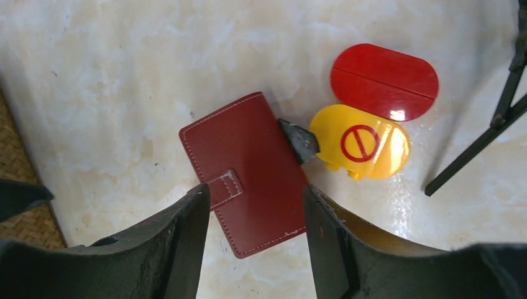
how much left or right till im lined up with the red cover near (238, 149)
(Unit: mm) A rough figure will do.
Left by 14 millimeters
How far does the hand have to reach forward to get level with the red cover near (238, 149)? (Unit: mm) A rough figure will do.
~44 millimeters
